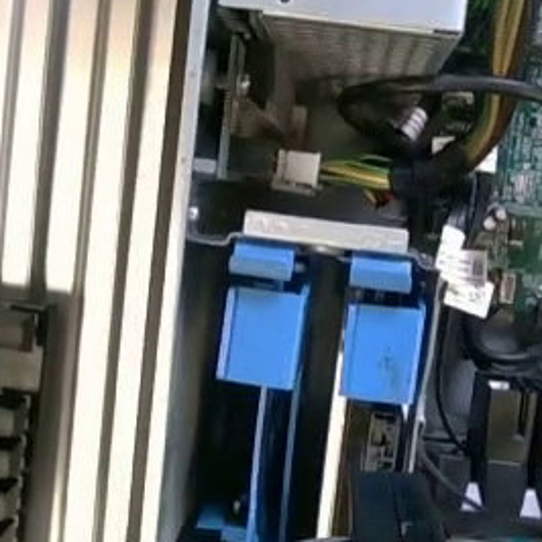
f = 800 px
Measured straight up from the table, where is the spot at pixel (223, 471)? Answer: around 4.5 inches
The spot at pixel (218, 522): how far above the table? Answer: around 4.8 inches
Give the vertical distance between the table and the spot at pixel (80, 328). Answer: around 0.0 inches
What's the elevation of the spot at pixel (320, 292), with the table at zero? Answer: around 5.4 inches
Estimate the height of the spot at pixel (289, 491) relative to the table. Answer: around 4.6 inches
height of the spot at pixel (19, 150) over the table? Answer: around 0.0 inches
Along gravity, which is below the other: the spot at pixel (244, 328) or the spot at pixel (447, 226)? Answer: the spot at pixel (447, 226)
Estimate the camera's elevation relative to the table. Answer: around 14.7 inches
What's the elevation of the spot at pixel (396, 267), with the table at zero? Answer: around 6.2 inches
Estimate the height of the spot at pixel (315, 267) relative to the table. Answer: around 5.5 inches
